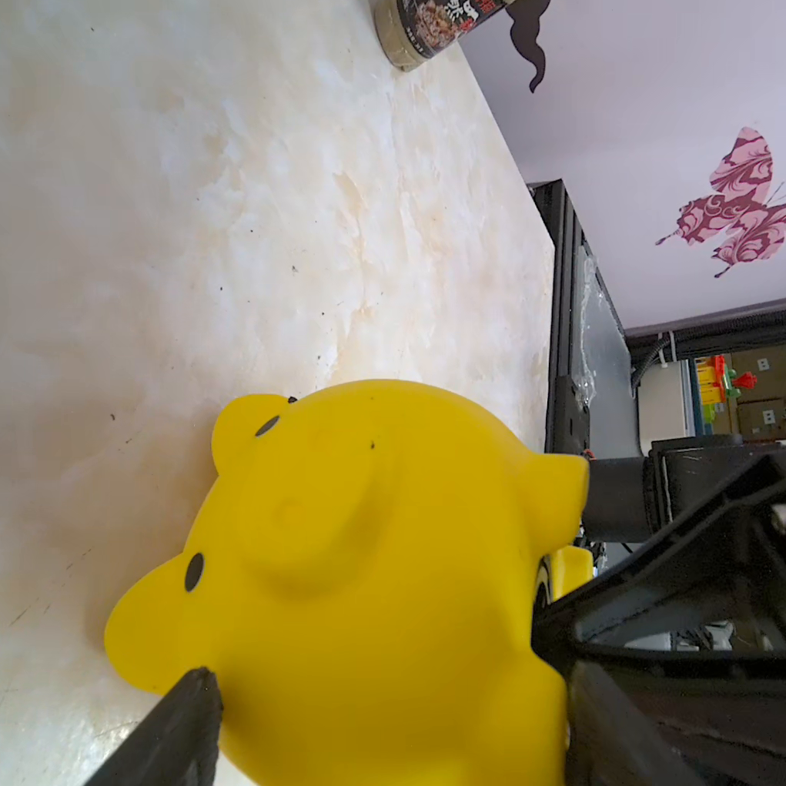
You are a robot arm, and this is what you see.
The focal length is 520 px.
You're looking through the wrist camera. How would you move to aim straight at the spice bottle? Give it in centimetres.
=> Shift it 2.7 centimetres right and 14.1 centimetres up.
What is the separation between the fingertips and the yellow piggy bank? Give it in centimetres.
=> approx 2.0 centimetres
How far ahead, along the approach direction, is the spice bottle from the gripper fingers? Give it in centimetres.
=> 26.8 centimetres more.
